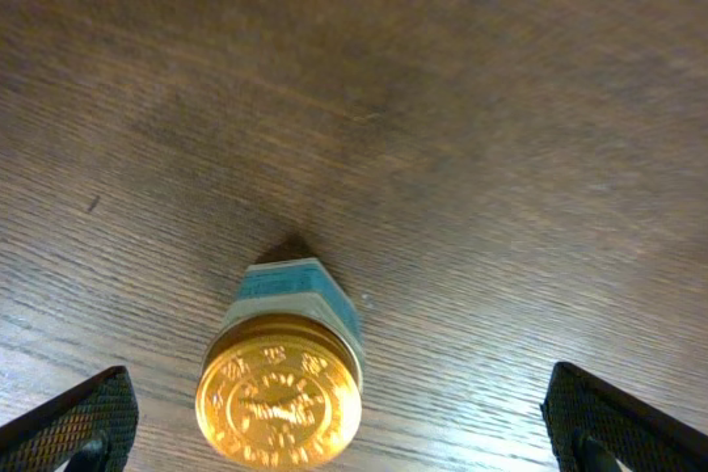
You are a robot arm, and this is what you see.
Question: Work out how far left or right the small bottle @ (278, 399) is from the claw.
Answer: Left: 0.014 m

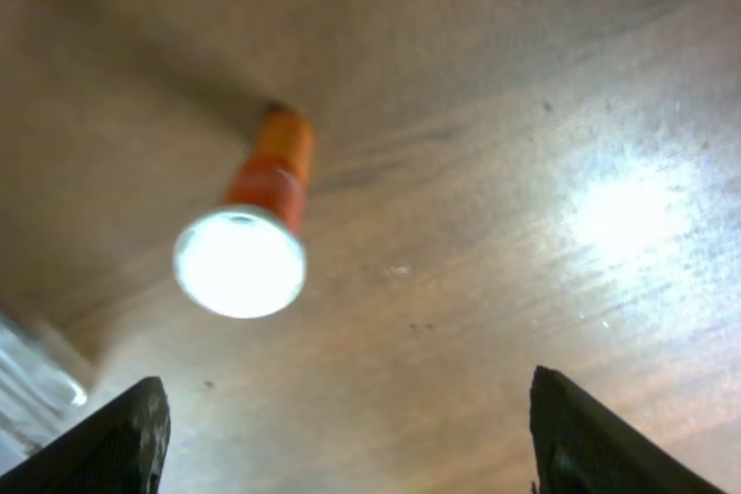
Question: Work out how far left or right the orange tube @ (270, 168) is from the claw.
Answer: Left: 0.023 m

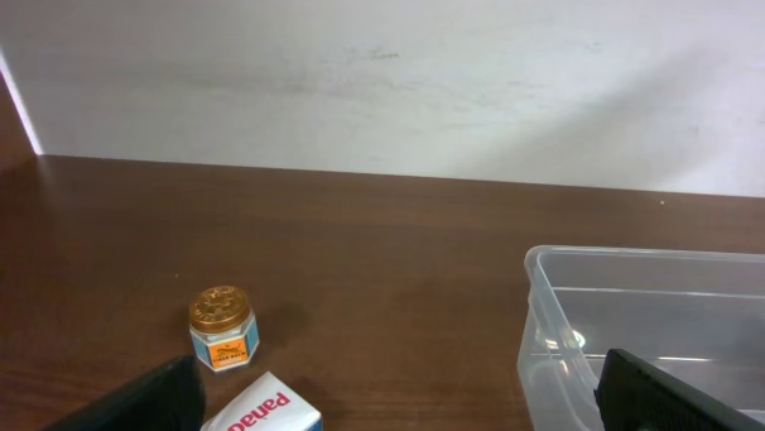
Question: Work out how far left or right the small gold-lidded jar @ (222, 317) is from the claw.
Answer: Left: 0.121 m

